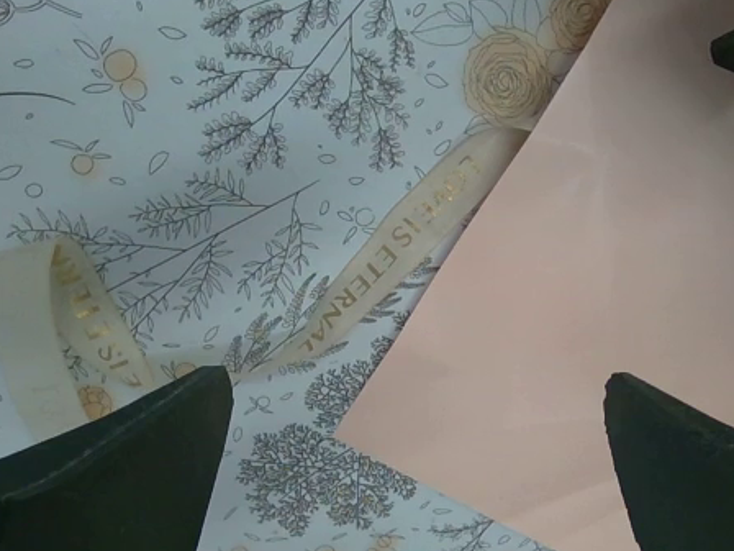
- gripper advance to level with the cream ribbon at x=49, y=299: 8.0cm
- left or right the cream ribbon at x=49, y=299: left
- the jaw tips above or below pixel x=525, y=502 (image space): above
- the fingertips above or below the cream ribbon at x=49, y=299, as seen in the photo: below
